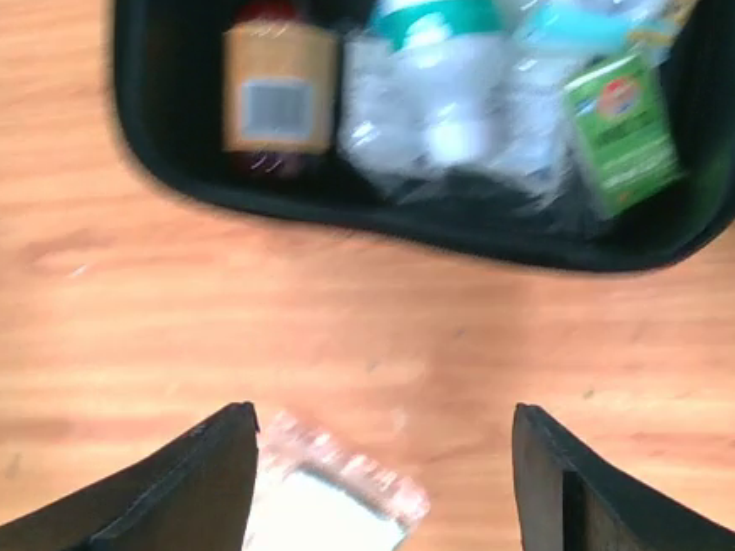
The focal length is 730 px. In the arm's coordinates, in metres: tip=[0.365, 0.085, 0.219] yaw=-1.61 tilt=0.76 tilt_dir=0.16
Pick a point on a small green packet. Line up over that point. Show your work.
Small green packet: pixel (614, 102)
Going straight down, the gripper lands at: (480, 315)
Offset right in the picture ≈ 0.055 m
Offset up in the picture ≈ 0.088 m
Picture right, in the arm's axes = (cos(yaw), sin(yaw)) = (cos(-1.61), sin(-1.61)) = (-0.039, -0.999)
Picture up, in the arm's axes = (-sin(yaw), cos(yaw)) = (0.999, -0.039)
Move = offset right × picture right + offset up × picture up = 0.055 × (-0.039, -0.999) + 0.088 × (0.999, -0.039) = (0.086, -0.058) m
Goal = tip + move = (0.365, 0.085) + (0.086, -0.058) = (0.451, 0.027) m
Length of the move = √(0.086² + (-0.058)²) = 0.104 m
Lined up to begin with (within 0.02 m)? 0.104 ≥ 0.02, so no
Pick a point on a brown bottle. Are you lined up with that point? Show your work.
Brown bottle: pixel (281, 85)
Going straight down, the gripper lands at: (480, 315)
Offset right in the picture ≈ -0.074 m
Offset up in the picture ≈ 0.096 m
Picture right, in the arm's axes = (cos(yaw), sin(yaw)) = (cos(-1.61), sin(-1.61)) = (-0.039, -0.999)
Picture up, in the arm's axes = (-sin(yaw), cos(yaw)) = (0.999, -0.039)
Move = offset right × picture right + offset up × picture up = -0.074 × (-0.039, -0.999) + 0.096 × (0.999, -0.039) = (0.099, 0.070) m
Goal = tip + move = (0.365, 0.085) + (0.099, 0.070) = (0.464, 0.155) m
Length of the move = √(0.099² + 0.070²) = 0.121 m
Lined up (within 0.02 m)? 0.121 ≥ 0.02, so no
